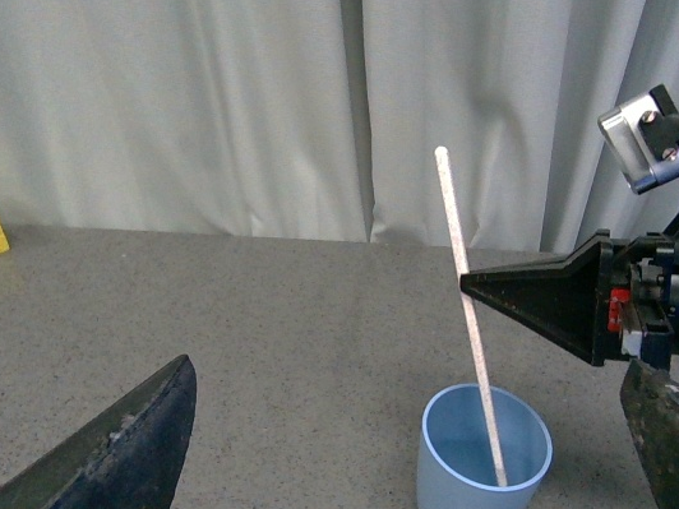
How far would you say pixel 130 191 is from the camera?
68.3 cm

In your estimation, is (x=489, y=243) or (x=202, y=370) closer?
(x=202, y=370)

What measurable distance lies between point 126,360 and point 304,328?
0.577ft

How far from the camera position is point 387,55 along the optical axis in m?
0.556

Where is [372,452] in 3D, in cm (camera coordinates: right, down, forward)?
(2.7, 16.1, 40.6)

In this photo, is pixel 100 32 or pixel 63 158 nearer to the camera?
pixel 100 32

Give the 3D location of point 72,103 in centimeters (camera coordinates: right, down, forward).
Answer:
(-31.4, -17.7, 61.7)

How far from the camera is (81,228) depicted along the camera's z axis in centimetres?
72.4

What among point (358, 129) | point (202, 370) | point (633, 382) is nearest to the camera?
point (633, 382)

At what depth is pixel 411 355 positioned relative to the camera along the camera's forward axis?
0.512 meters

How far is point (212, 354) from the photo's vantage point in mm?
502

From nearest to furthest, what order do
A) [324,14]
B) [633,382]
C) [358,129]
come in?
[633,382]
[324,14]
[358,129]

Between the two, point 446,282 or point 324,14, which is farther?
point 446,282

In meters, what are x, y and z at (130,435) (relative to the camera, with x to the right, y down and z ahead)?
(-0.031, 0.027, 0.075)

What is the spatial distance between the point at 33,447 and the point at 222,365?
16.3 cm

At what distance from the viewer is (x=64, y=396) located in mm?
447

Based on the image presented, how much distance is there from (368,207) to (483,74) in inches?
8.33

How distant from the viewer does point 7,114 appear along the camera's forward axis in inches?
24.78

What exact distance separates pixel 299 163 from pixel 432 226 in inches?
7.63

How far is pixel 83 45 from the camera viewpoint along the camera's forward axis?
22.88 inches

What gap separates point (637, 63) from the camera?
0.583 m

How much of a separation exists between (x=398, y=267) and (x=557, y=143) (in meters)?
0.251

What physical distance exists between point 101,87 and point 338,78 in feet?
0.902
